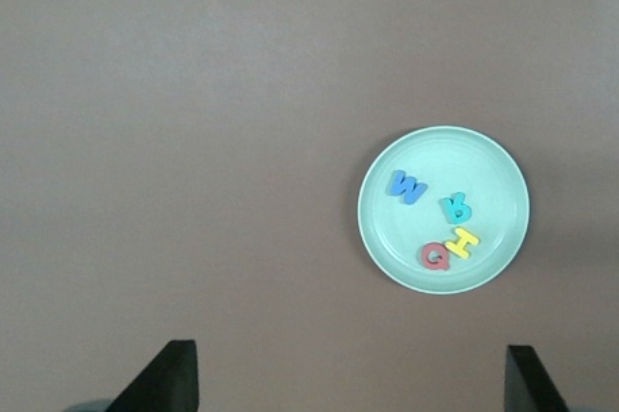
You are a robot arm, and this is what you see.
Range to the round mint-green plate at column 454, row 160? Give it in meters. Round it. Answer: 0.62 meters.
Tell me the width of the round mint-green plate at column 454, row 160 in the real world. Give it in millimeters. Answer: 198 millimeters.
